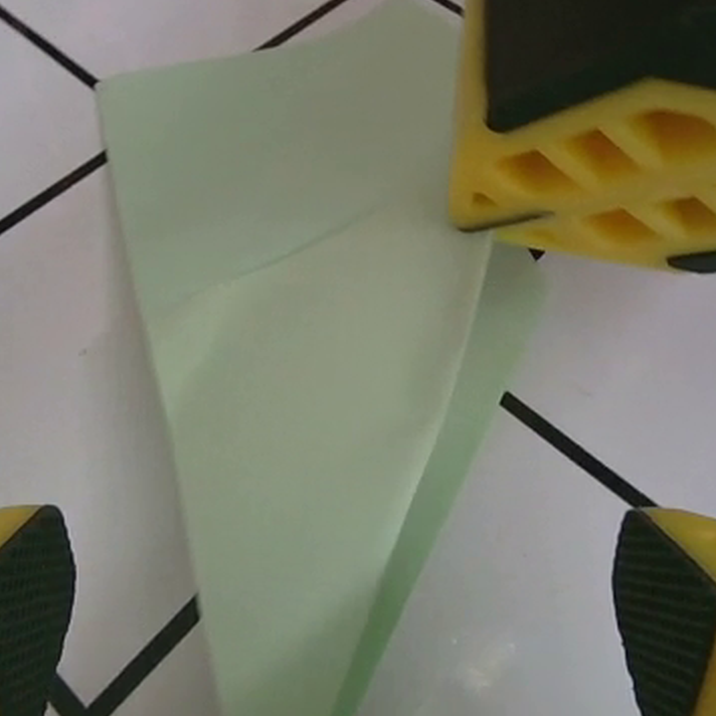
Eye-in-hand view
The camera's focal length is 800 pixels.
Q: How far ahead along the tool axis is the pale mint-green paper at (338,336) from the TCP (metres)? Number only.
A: 0.083
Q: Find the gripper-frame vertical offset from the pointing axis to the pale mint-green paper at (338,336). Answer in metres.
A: 0.023 down
